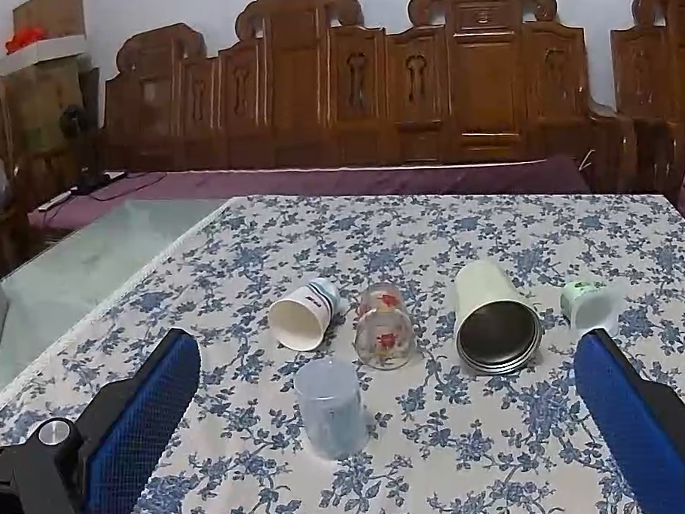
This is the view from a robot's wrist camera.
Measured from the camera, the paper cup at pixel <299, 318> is 52.6 centimetres away.
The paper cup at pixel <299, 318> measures 9.2 centimetres across.
